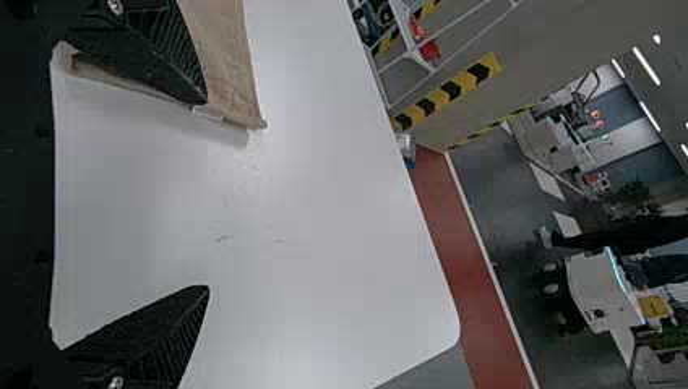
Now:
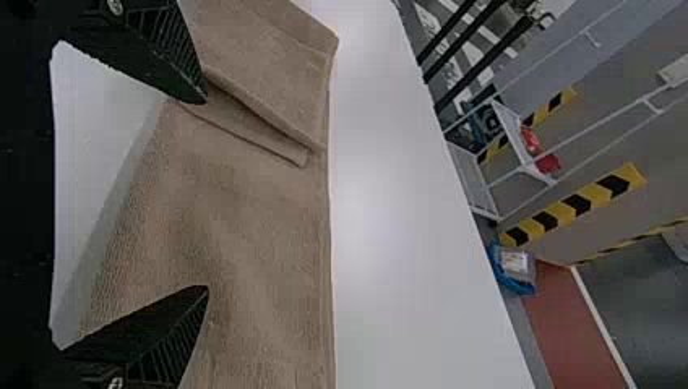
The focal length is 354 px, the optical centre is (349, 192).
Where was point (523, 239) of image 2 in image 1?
[407, 123]
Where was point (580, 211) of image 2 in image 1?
[452, 96]
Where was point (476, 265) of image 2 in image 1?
[354, 48]
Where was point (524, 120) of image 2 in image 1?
[414, 13]
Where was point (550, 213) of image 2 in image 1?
[430, 98]
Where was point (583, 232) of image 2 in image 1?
[454, 116]
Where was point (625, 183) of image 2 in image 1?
[487, 71]
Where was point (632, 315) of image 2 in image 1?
[486, 191]
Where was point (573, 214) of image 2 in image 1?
[447, 99]
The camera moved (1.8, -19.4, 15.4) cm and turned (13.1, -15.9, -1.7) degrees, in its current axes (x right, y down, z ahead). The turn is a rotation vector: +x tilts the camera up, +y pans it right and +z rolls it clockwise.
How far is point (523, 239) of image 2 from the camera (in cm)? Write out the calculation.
Match in image 1: (407, 123)
Lens distortion: small
Corrected for the turn = (407, 123) rotated by (-13.1, 15.9, 1.7) degrees = (515, 206)
Shift in y = 206 - 239 = -33 px
Pixels from centre = 206 - 192 = 14 px
Depth = (focal length * move down - pixels from centre * move ahead) / shift = (354 * (-19.4) - 14 * 15.4) / (-33) = (-6867.6 - 215.6) / (-33) = -7083.2 / (-33) = 214.6 cm
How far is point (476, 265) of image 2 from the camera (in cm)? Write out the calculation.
Match in image 1: (354, 48)
Lens distortion: small
Corrected for the turn = (354, 48) rotated by (-13.1, 15.9, 1.7) degrees = (455, 134)
Shift in y = 134 - 265 = -131 px
Pixels from centre = 134 - 192 = -58 px
Depth = (focal length * move down - pixels from centre * move ahead) / shift = (354 * (-19.4) - (-58) * 15.4) / (-131) = (-6867.6 - (-893.2)) / (-131) = -5974.4 / (-131) = 45.6 cm
